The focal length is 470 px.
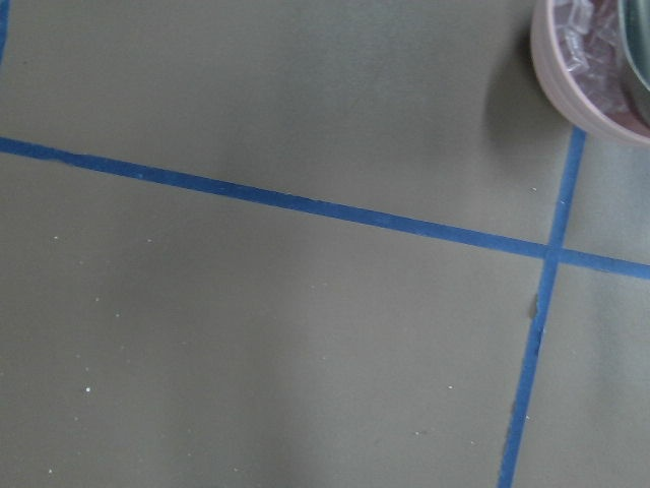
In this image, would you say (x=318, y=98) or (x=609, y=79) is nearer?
(x=609, y=79)

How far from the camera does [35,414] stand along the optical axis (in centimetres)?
32.0

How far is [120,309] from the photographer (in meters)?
0.319

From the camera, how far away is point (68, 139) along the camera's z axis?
1.040 feet

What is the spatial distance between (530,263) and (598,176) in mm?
76

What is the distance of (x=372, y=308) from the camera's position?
1.055 feet

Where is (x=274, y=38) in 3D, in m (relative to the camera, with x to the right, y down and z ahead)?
(-0.035, -0.138, 0.318)

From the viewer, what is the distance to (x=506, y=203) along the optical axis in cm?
32.2

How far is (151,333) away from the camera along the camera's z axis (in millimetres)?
320

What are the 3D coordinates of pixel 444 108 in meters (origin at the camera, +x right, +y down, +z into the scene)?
(0.080, -0.092, 0.320)

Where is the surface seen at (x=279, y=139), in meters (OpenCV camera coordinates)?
(-0.032, -0.070, 0.319)

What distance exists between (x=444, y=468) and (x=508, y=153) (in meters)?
0.221

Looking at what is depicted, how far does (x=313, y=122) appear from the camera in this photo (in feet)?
1.047

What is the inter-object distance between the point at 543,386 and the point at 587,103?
0.190 metres

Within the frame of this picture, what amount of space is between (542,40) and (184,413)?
322mm

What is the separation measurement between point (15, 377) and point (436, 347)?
288 millimetres

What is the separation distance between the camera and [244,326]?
0.321 metres

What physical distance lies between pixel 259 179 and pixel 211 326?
4.16 inches

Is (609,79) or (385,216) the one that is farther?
(385,216)

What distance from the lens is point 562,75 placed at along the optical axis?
253mm
